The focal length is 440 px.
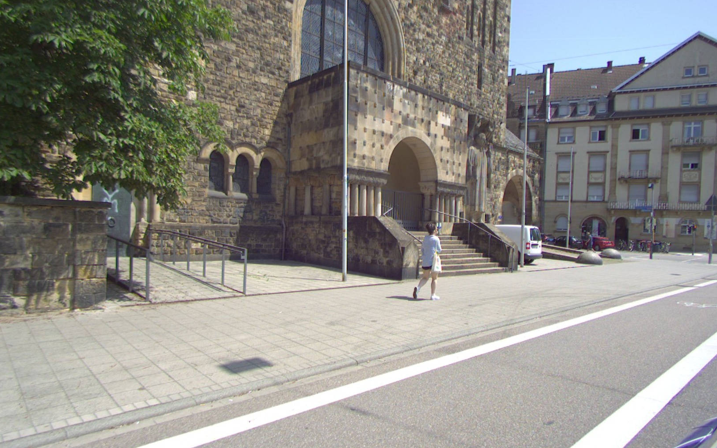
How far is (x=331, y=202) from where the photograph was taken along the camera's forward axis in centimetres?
1602

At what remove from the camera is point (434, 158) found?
60.5ft

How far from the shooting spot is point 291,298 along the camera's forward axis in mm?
8798

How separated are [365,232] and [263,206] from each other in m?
4.76

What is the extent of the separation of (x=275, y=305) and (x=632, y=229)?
5794 centimetres

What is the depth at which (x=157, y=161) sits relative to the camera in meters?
7.40

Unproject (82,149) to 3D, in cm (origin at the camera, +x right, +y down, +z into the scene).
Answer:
(-447, -116, 685)

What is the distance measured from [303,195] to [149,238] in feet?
19.6

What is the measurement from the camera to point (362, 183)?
15.7m

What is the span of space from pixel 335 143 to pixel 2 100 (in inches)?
415

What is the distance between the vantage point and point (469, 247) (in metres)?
18.1

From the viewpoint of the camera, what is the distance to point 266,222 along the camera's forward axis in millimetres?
16787

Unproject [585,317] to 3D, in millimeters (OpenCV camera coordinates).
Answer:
(4244, 1690, 8514)

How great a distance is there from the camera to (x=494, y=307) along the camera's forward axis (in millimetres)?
9034

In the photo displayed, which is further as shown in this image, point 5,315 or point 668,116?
point 668,116

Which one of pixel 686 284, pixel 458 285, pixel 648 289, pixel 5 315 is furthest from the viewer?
pixel 686 284

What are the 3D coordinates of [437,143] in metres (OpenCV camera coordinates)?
(3.19, -3.17, 18.31)

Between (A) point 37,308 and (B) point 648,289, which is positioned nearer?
(A) point 37,308

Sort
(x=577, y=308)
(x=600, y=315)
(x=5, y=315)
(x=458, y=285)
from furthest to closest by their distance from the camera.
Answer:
1. (x=458, y=285)
2. (x=577, y=308)
3. (x=600, y=315)
4. (x=5, y=315)

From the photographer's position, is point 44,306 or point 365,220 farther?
point 365,220

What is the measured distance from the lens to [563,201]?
189 feet

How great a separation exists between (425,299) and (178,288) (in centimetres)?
528

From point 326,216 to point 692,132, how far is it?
59.1m
